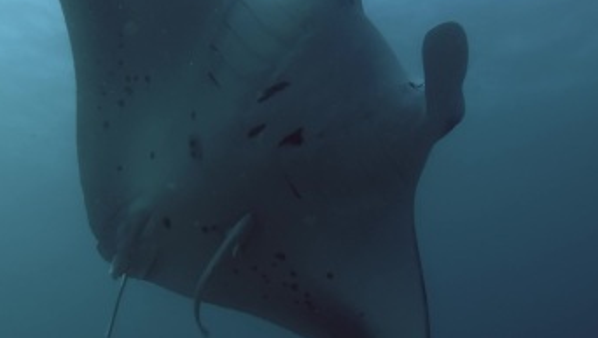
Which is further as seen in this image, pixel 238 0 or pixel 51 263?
pixel 51 263

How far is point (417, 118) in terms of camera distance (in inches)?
133

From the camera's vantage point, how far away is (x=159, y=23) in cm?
361

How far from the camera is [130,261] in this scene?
3890 millimetres

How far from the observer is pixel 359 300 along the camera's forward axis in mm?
3665

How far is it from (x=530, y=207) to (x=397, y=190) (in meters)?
55.0

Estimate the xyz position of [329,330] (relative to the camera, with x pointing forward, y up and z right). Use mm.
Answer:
(3857, -956, 178)

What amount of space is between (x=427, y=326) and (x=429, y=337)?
0.17 feet

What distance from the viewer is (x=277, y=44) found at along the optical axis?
334 centimetres

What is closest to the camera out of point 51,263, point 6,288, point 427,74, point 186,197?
point 427,74

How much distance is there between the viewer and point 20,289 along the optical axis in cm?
7481

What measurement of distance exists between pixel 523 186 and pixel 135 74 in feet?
157

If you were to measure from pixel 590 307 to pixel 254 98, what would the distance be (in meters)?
77.5

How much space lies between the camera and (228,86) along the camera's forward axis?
11.4 ft

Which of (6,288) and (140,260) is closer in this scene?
(140,260)

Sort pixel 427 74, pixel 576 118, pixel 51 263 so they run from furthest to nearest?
pixel 51 263 → pixel 576 118 → pixel 427 74

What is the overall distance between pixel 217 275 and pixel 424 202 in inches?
1779

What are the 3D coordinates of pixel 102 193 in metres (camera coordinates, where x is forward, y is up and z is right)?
(3.94, -0.15, -1.21)

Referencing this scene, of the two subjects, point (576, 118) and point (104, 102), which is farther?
point (576, 118)

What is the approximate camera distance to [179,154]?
3.63 m

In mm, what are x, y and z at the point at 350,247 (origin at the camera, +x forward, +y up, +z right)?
(3715, -449, 291)

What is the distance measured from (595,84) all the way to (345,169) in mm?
29394

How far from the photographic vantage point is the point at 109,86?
379cm
